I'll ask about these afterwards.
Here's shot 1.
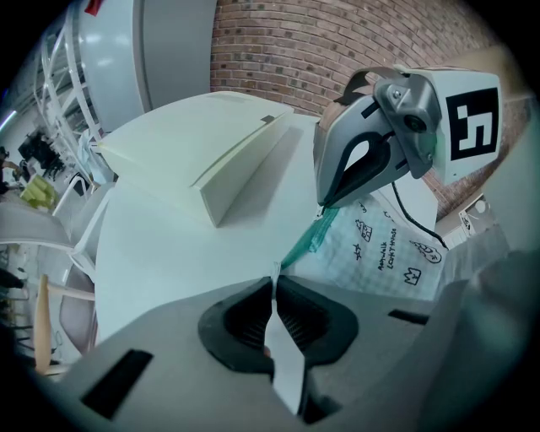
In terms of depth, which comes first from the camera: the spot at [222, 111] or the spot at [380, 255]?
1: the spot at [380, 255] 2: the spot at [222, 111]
1: the spot at [380, 255]

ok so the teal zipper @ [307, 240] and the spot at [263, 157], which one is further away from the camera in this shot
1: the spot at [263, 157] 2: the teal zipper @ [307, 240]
1: the spot at [263, 157]

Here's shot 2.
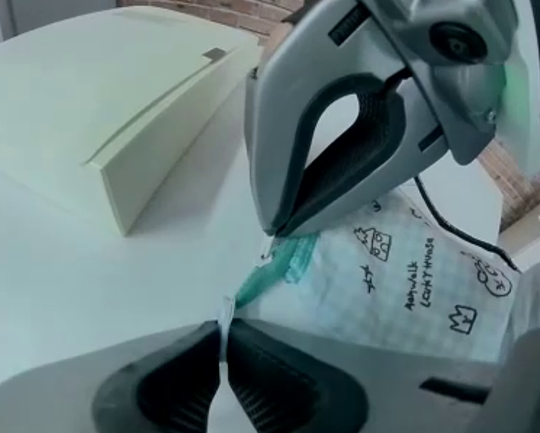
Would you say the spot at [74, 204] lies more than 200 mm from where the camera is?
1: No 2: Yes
1: No

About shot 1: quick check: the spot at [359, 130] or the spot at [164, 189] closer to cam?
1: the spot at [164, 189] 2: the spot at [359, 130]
2: the spot at [359, 130]

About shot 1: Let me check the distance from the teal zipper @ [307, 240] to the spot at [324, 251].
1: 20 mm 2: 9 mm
1: 20 mm

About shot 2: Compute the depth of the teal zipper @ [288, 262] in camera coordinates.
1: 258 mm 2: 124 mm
2: 124 mm

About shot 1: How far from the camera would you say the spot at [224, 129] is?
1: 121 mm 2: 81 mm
1: 121 mm

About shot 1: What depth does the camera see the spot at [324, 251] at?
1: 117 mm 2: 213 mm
1: 117 mm

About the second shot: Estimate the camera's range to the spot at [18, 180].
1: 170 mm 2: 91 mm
2: 91 mm

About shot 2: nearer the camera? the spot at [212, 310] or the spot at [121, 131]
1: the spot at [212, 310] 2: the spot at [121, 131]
2: the spot at [121, 131]

